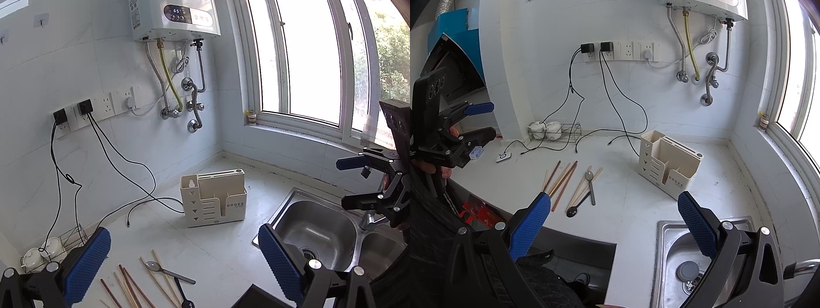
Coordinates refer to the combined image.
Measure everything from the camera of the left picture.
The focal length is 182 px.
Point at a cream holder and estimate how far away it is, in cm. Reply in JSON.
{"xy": [214, 199], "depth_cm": 56.7}
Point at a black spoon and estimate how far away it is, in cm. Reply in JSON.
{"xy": [186, 303], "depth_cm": 38.4}
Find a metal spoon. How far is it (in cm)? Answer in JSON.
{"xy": [168, 272], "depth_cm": 47.9}
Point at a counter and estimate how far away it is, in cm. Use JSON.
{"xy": [217, 255], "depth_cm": 51.3}
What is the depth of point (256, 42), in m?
0.67
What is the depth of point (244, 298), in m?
0.43
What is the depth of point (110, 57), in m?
0.50
